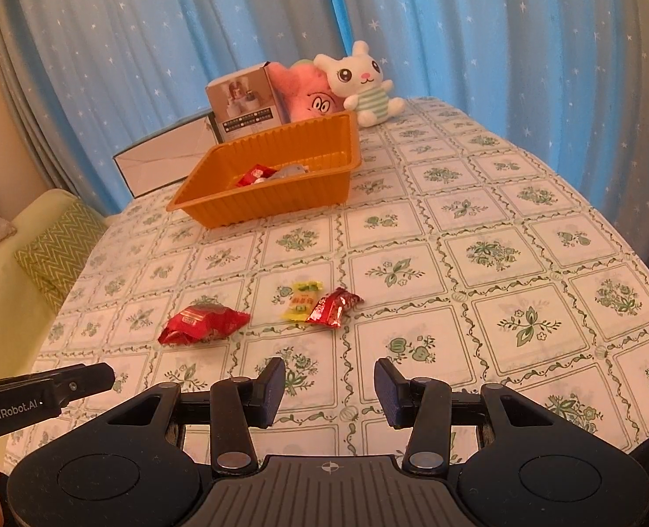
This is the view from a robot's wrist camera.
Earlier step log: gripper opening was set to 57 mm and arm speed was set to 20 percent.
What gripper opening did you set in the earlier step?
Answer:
The gripper opening was set to 57 mm.
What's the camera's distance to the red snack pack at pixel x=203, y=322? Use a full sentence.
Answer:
The red snack pack at pixel x=203, y=322 appears at a camera distance of 26 cm.
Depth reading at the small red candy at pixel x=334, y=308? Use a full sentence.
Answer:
In camera coordinates, the small red candy at pixel x=334, y=308 has a depth of 27 cm.
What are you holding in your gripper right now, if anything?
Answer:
Nothing, it's empty.
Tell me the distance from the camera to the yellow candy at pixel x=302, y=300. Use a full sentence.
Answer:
In this image, the depth of the yellow candy at pixel x=302, y=300 is roughly 29 cm.
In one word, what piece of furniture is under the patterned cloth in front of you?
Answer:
Table
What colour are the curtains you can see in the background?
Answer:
The curtains are mostly blue.
